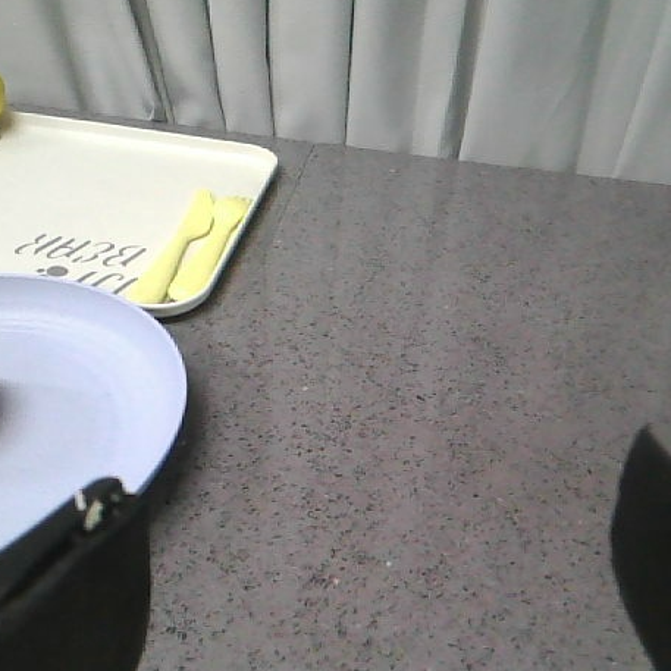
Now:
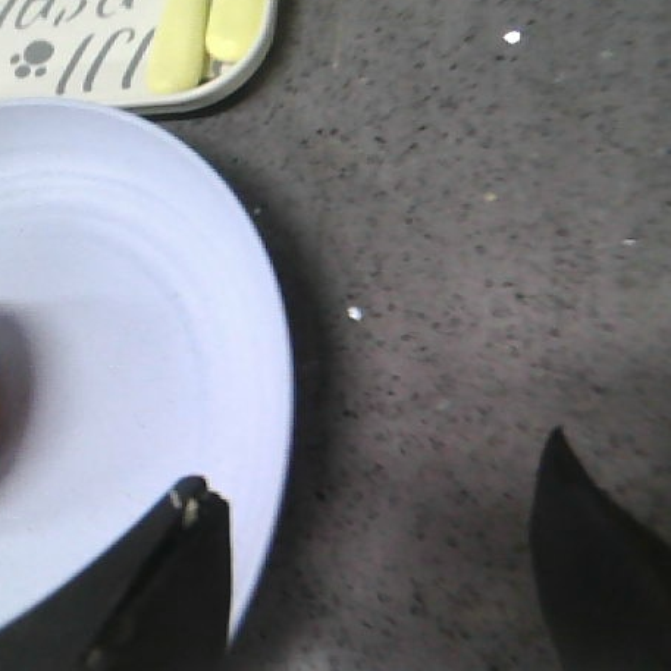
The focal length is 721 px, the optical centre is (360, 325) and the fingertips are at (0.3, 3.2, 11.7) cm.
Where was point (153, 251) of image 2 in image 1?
[103, 371]
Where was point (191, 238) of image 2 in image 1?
[133, 365]
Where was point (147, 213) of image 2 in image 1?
[106, 351]
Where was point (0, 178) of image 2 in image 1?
[11, 317]
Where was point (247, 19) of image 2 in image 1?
[194, 286]
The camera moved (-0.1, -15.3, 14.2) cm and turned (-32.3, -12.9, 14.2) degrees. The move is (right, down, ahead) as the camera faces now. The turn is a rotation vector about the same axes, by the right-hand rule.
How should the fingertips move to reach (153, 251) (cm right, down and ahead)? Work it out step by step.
In image 1: (103, 371)
Lens distortion: small
With the camera's turn undone = (103, 371) rotated by (32.3, 12.9, -14.2) degrees = (226, -7)
Shift in y = -7 − 251 = -258 px
Pixels from centre = -7 − 325 = -332 px
Depth = (focal length × move down − pixels from centre × move ahead) / shift = (721 × (-15.3) − (-332) × 14.2) / (-258) = (-11031.3 − (-4714.4)) / (-258) = -6316.9 / (-258) = 24.5 cm
Right of the camera = (x − centre x) × depth / focal length = (153 − 360) × 24.5 / 721 = -7.0 cm
Down from the camera = (y − centre y) × depth / focal length = (251 − 325) × 24.5 / 721 = -2.5 cm
From the fingertips = (right, down, depth) − fingertips = (-7.0, -2.5, 24.5) − (0.3, 3.2, 11.7) = (-7.3, -5.7, 12.8) cm
Between the fingers? no
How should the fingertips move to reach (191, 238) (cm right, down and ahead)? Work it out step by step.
In image 1: (133, 365)
Lens distortion: small
With the camera's turn undone = (133, 365) rotated by (32.3, 12.9, -14.2) degrees = (253, -23)
Shift in y = -23 − 238 = -261 px
Pixels from centre = -23 − 325 = -348 px
Depth = (focal length × move down − pixels from centre × move ahead) / shift = (721 × (-15.3) − (-348) × 14.2) / (-261) = (-11031.3 − (-4941.6)) / (-261) = -6089.7 / (-261) = 23.3 cm
Right of the camera = (x − centre x) × depth / focal length = (191 − 360) × 23.3 / 721 = -5.5 cm
Down from the camera = (y − centre y) × depth / focal length = (238 − 325) × 23.3 / 721 = -2.8 cm
From the fingertips = (right, down, depth) − fingertips = (-5.5, -2.8, 23.3) − (0.3, 3.2, 11.7) = (-5.8, -6.0, 11.6) cm
Between the fingers? no
